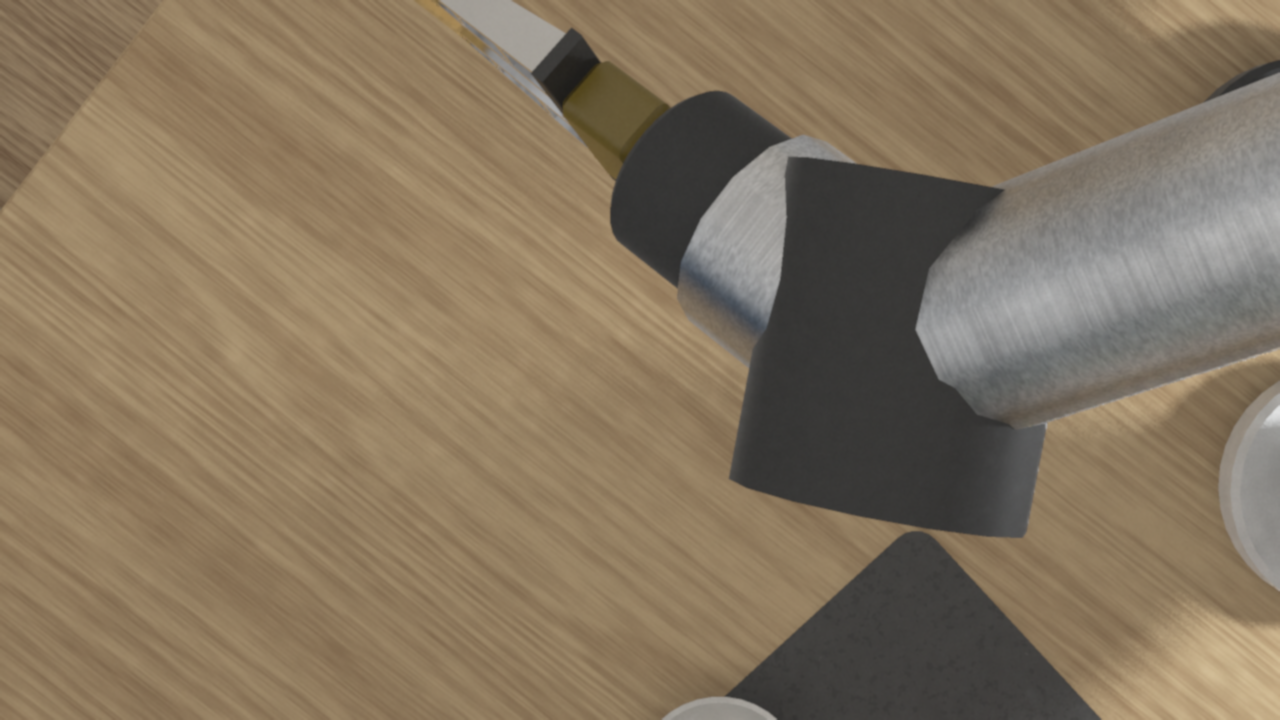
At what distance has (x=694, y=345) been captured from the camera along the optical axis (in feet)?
4.28

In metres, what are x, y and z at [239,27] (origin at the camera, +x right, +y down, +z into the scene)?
(-0.207, -0.172, 1.297)

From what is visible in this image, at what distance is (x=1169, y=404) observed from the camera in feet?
4.28

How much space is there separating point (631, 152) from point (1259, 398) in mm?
557

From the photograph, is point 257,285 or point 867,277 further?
point 257,285

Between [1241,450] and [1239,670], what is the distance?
0.12 metres

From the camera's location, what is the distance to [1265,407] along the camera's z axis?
1.27m

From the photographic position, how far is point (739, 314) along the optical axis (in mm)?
822

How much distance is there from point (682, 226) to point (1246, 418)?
1.791 feet

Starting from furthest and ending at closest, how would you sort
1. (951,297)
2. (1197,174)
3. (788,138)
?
1. (788,138)
2. (951,297)
3. (1197,174)

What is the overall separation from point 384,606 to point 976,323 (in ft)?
2.01

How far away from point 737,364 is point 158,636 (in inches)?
13.19

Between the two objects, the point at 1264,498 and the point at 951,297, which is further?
the point at 1264,498

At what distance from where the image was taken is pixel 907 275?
776 mm

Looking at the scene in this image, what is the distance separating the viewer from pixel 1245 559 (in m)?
1.30

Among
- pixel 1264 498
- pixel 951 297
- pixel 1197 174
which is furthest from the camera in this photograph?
pixel 1264 498

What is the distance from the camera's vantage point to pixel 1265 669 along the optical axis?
1.31m

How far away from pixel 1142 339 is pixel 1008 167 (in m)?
0.57

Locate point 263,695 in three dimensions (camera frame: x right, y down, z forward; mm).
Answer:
(-198, 176, 1313)

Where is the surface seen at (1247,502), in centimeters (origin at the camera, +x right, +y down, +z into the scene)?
(30.8, 7.2, 127.1)

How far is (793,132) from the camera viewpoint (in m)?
1.30

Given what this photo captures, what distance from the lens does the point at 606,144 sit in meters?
0.86

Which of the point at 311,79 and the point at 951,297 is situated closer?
the point at 951,297
